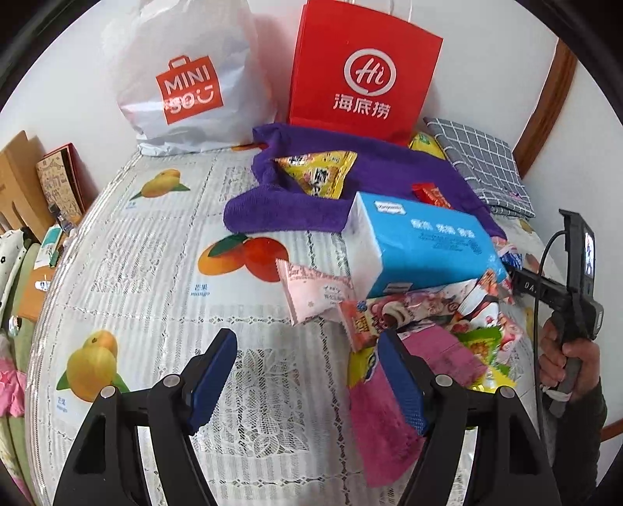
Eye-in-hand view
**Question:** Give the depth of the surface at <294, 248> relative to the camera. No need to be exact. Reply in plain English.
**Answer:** Close to 23 centimetres.

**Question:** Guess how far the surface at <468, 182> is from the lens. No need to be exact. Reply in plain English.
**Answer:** The depth is 34 centimetres.

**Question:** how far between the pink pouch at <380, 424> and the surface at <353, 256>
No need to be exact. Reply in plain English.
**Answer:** It comes to 14 centimetres.

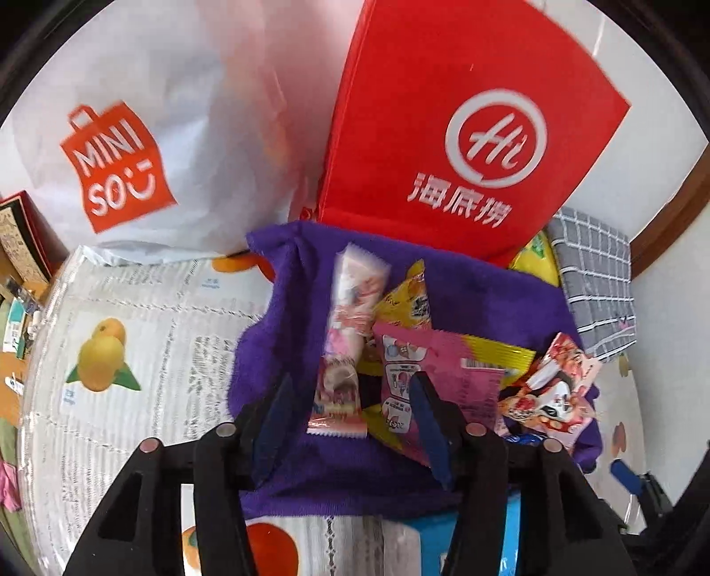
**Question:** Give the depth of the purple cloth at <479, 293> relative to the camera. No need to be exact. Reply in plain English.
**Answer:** Close to 26 centimetres.

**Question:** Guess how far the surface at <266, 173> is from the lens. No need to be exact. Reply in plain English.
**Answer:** The depth is 17 centimetres.

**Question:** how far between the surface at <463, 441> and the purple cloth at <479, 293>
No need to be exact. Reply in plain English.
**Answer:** It comes to 22 centimetres.

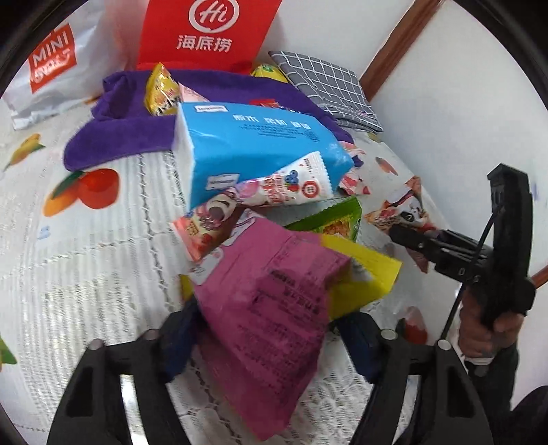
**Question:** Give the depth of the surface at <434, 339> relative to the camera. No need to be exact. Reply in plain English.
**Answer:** Close to 18 centimetres.

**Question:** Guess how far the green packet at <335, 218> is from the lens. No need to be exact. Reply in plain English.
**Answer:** The depth is 13 centimetres.

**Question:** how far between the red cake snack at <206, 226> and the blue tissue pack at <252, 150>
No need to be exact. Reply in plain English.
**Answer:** It comes to 6 centimetres.

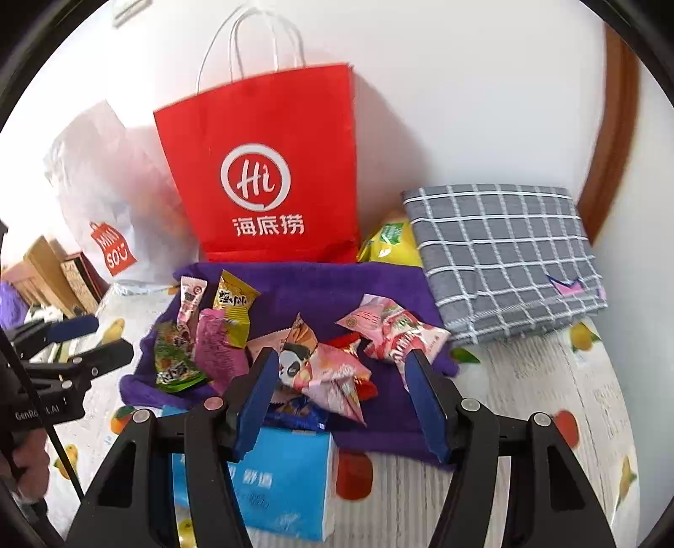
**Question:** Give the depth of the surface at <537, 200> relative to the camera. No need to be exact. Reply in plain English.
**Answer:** Close to 32 centimetres.

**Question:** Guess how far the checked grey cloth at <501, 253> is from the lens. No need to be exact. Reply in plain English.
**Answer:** The depth is 31 centimetres.

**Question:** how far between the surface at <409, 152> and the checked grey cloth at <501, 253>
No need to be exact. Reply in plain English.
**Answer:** It comes to 19 centimetres.

